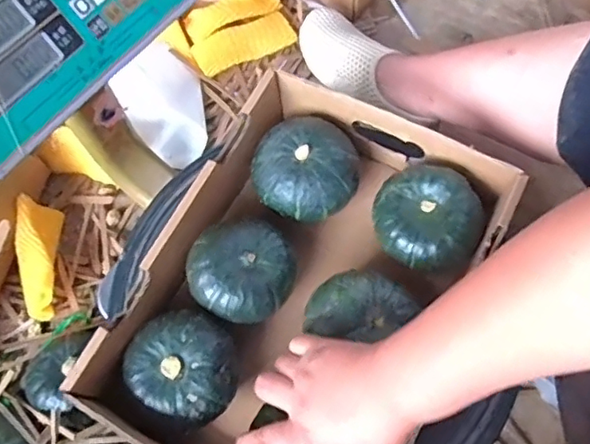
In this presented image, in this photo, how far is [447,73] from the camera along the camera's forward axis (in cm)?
61.3

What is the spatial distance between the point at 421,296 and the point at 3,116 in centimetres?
38.8

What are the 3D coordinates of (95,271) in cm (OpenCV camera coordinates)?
(-24.4, 6.1, 69.4)

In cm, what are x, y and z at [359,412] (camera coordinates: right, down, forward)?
(4.3, 12.6, 37.6)

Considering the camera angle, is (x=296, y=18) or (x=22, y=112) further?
(x=296, y=18)

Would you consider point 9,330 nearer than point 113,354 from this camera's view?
No

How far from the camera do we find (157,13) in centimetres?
48.7

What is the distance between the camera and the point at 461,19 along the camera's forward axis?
2.701 ft

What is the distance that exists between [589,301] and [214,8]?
26.26 inches

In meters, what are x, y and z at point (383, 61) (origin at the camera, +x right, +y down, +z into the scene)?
(0.106, -0.191, 0.677)

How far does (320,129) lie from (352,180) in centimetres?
5.9

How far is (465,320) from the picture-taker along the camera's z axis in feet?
1.092

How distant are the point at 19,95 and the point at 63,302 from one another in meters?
0.317

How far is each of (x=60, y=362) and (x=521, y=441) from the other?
49.9 centimetres

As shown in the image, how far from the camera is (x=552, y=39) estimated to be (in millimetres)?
519

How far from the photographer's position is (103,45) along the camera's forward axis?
0.461m

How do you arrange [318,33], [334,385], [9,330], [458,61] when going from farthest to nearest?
[318,33] → [9,330] → [458,61] → [334,385]

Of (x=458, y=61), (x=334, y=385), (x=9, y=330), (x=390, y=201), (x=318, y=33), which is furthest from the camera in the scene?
(x=318, y=33)

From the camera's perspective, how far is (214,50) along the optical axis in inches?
31.29

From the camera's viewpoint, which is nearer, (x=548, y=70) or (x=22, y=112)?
(x=22, y=112)

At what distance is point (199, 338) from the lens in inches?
18.64

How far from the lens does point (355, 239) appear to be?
0.554 meters

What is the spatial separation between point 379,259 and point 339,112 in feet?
0.488
